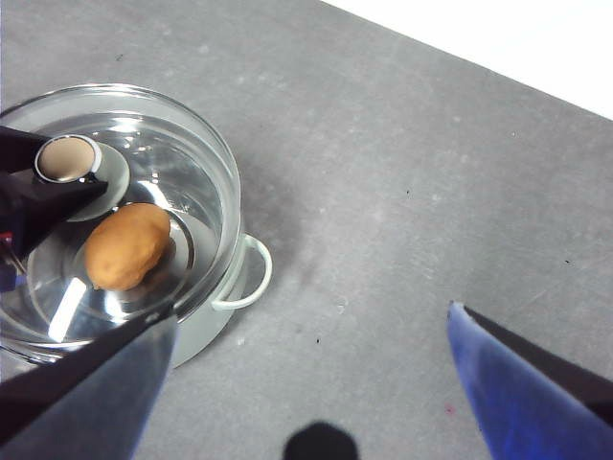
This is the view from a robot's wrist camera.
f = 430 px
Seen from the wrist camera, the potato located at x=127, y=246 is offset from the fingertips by 17.2 centimetres left.
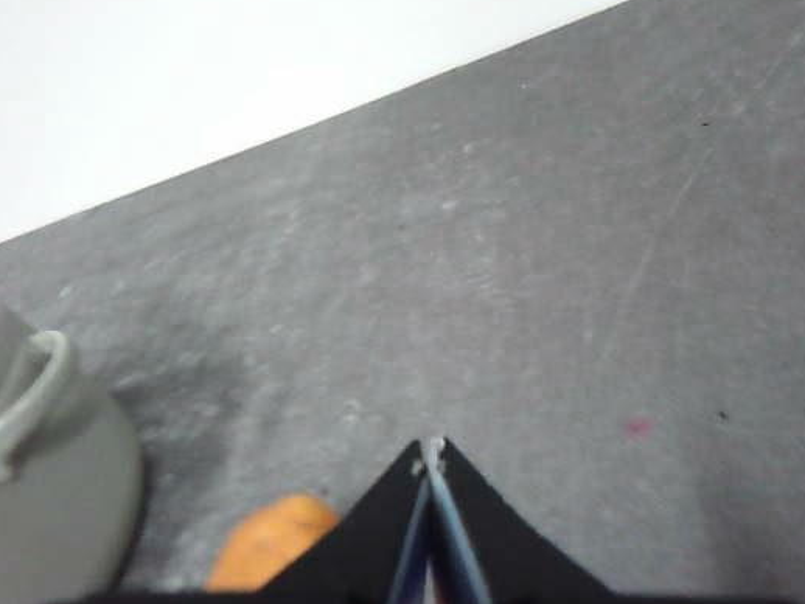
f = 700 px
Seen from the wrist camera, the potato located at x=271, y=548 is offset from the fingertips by 6.1 centimetres left.
